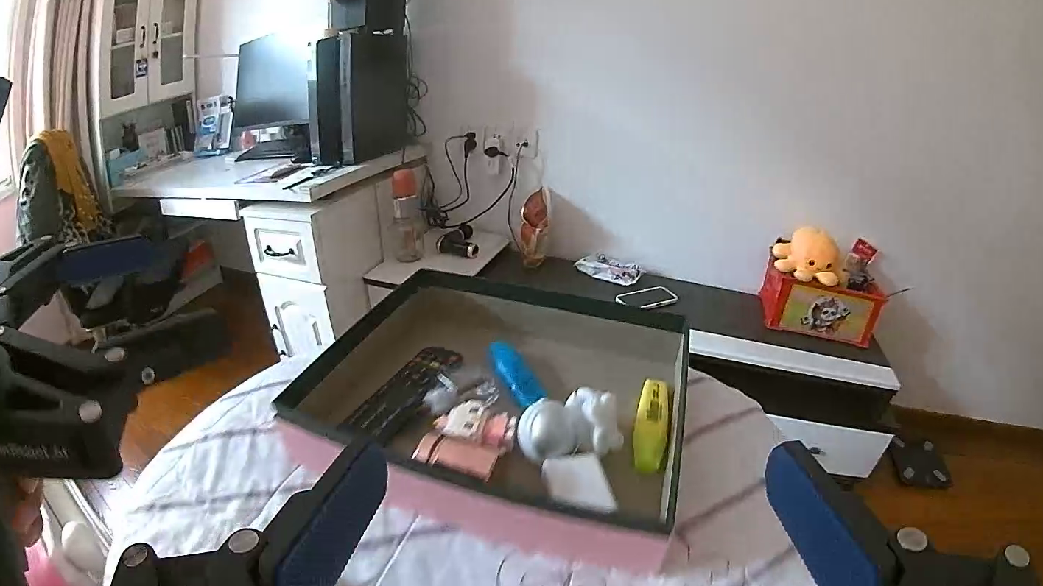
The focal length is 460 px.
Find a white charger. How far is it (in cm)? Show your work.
Position in the image: (577, 478)
Edge pixels: (547, 488), (609, 482)
Size in pixels = √((609 − 547)² + (488 − 482)²) = 62 px
Physical size ≈ 4.0 cm
Depth = focal length × physical size / size in pixels = 460 × 4.0 / 62 = 29.7 cm
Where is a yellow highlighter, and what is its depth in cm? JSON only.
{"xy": [651, 426], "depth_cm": 33.1}
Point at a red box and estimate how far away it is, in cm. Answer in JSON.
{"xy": [820, 313], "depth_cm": 105.8}
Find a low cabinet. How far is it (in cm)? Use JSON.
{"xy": [789, 356], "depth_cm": 101.3}
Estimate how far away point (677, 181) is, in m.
1.201
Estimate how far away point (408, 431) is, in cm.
32.2
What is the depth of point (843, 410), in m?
1.012
